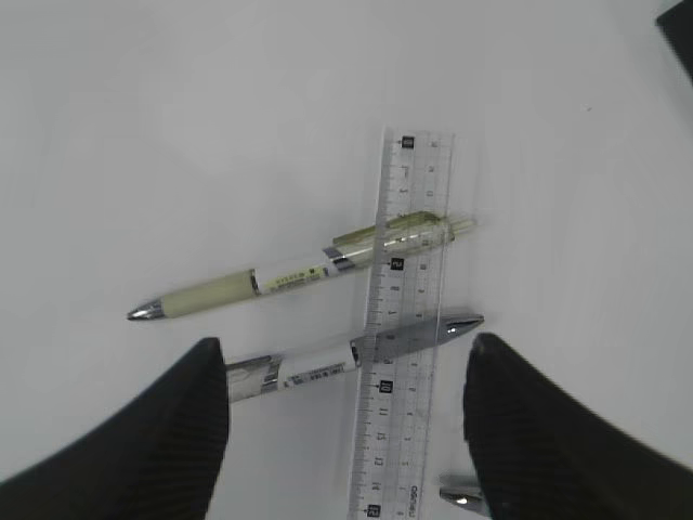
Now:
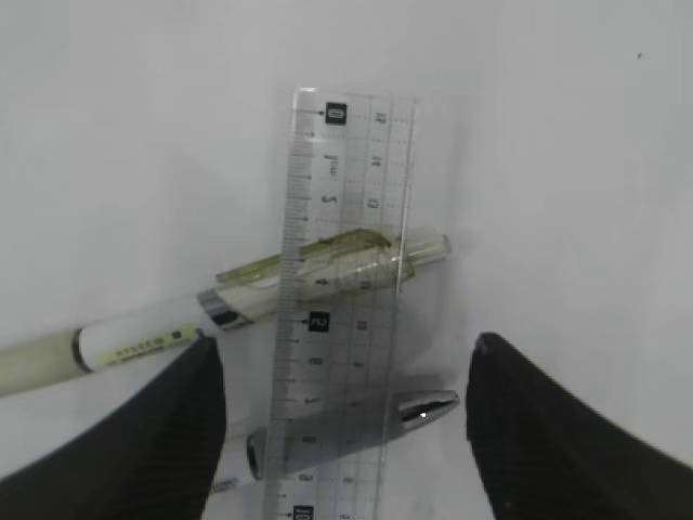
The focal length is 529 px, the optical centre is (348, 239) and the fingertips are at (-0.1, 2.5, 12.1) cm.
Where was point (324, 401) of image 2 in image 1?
[399, 313]
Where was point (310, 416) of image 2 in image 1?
[391, 322]
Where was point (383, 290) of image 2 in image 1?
[436, 247]
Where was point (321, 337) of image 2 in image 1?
[398, 273]
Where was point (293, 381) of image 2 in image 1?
[381, 300]
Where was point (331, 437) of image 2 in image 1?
[404, 336]
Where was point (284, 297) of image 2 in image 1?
[376, 249]
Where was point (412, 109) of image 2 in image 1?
[452, 140]
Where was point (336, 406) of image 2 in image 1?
[407, 316]
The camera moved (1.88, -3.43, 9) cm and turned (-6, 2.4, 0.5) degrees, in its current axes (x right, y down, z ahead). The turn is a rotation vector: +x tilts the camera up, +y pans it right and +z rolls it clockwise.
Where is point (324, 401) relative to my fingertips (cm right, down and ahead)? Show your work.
Same point in image 1: (399, 313)
Lens distortion: small
With the camera's turn undone = (399, 313) rotated by (6, -2.4, -0.5) degrees = (377, 257)
Disparity in y = 257 - 401 = -144 px
Pixels from centre = 257 - 239 = 18 px
Depth = (focal length · move down - pixels from centre · move ahead) / disparity = (529 · (-3.43) - 18 · 9) / (-144) = (-1814.47 - 162) / (-144) = -1976.47 / (-144) = 13.7 cm
Right of the camera = (x - centre x) · depth / focal length = (324 - 348) · 13.7 / 529 = -0.6 cm
Down from the camera = (y - centre y) · depth / focal length = (401 - 239) · 13.7 / 529 = 4.2 cm
Offset = (right, down, depth) - fingertips = (-0.6, 4.2, 13.7) - (-0.1, 2.5, 12.1) = (-0.5, 1.7, 1.6) cm
Is that point where the fingertips would close? no
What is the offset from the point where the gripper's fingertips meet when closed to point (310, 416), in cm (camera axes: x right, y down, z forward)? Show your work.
Same point in image 1: (391, 322)
Lens distortion: small
With the camera's turn undone = (391, 322) rotated by (6, -2.4, -0.5) degrees = (369, 266)
Disparity in y = 266 - 416 = -150 px
Pixels from centre = 266 - 239 = 27 px
Depth = (focal length · move down - pixels from centre · move ahead) / disparity = (529 · (-3.43) - 27 · 9) / (-150) = (-1814.47 - 243) / (-150) = -2057.47 / (-150) = 13.7 cm
Right of the camera = (x - centre x) · depth / focal length = (310 - 348) · 13.7 / 529 = -1.0 cm
Down from the camera = (y - centre y) · depth / focal length = (416 - 239) · 13.7 / 529 = 4.6 cm
Offset = (right, down, depth) - fingertips = (-1.0, 4.6, 13.7) - (-0.1, 2.5, 12.1) = (-0.9, 2.1, 1.6) cm
Is that point where the fingertips would close? no
